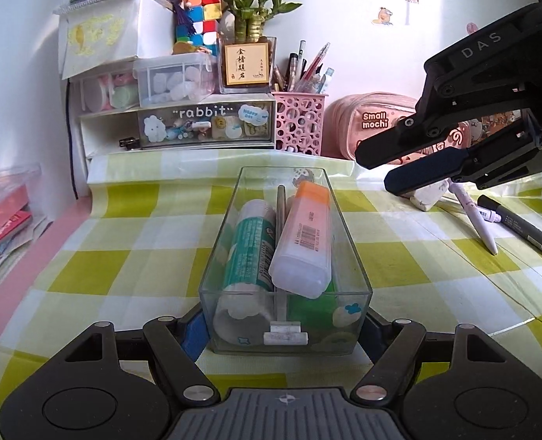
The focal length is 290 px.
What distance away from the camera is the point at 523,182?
0.316 m

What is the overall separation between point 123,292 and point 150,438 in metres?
0.148

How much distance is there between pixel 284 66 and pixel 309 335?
0.395 metres

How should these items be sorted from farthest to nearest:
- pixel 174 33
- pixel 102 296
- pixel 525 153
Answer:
pixel 174 33 → pixel 102 296 → pixel 525 153

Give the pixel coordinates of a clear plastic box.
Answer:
(348,249)

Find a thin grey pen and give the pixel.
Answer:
[280,214]

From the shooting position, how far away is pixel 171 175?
270 millimetres

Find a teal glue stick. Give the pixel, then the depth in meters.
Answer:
[248,249], 0.139 meters

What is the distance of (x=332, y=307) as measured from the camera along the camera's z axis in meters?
0.111

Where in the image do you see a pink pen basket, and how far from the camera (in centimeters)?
[299,122], 38.7 centimeters

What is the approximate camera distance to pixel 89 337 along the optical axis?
0.251 ft

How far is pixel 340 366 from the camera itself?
0.413 ft

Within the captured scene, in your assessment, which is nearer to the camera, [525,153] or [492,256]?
[525,153]

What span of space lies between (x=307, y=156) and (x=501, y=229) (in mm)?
237

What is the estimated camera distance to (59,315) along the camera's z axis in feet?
0.479

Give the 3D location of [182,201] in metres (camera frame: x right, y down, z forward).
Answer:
(-0.090, -0.019, 0.290)

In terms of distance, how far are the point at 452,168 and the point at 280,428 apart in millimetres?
159

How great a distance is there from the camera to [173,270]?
194mm

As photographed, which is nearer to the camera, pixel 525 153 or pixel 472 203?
pixel 525 153

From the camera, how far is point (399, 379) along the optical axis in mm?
60

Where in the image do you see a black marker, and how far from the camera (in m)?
(519,225), 0.234 m

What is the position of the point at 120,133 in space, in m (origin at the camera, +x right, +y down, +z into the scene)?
(-0.187, -0.110, 0.318)

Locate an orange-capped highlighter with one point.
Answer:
(305, 237)
